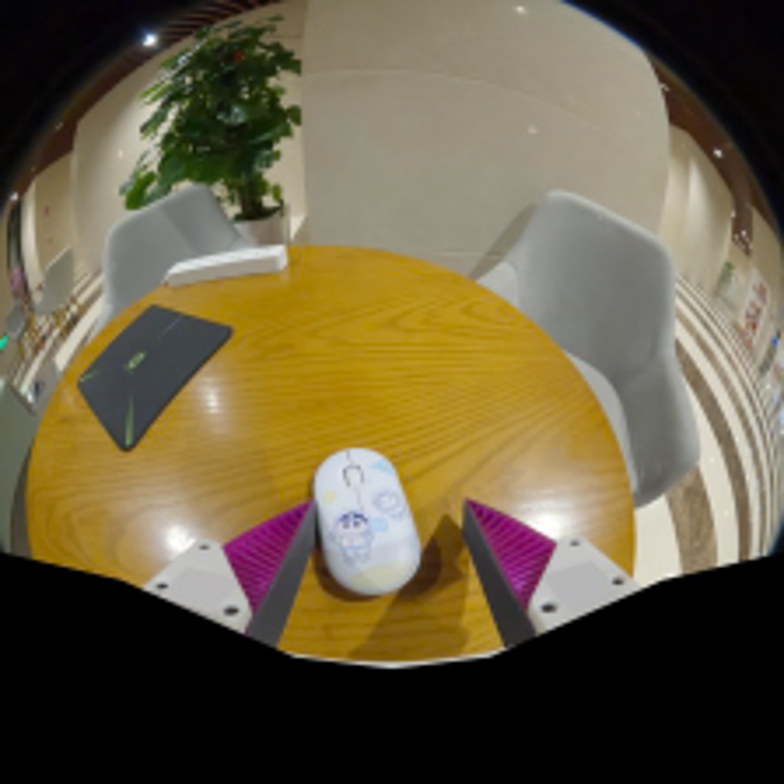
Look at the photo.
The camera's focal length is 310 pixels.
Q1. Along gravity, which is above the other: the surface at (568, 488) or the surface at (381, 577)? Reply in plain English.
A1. Of the surface at (568, 488) and the surface at (381, 577), the surface at (381, 577) is higher.

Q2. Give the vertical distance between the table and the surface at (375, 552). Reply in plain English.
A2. The surface at (375, 552) is 4.1 centimetres above the table.

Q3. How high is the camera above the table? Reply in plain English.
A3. The camera is 20.8 centimetres above the table.

